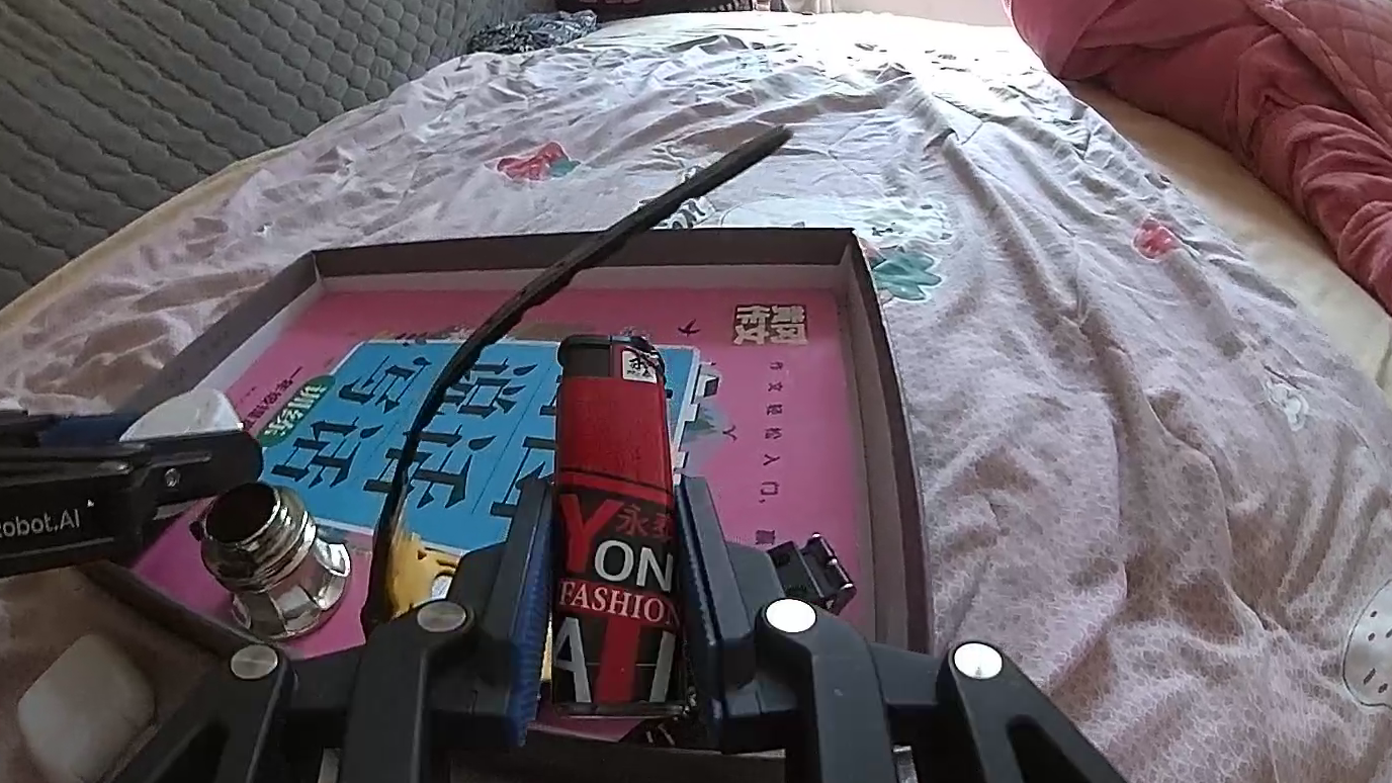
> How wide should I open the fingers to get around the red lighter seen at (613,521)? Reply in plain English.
I'd estimate 2.1 centimeters.
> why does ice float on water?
ice floats because water expands as it freezes, making ice less dense than liquid water.
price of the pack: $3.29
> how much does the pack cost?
the pack costs $3.29.
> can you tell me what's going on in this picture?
a black gripper is holding a red and black lighter over a shallow box with a pink and blue printed bottom, all on a bed with a rumpled printed sheet.
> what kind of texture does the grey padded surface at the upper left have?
it has a quilted texture with stitched lines making small raised sections.
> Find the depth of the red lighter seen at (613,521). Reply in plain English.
About 10.7 centimeters.
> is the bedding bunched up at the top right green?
no, it's pinkish red
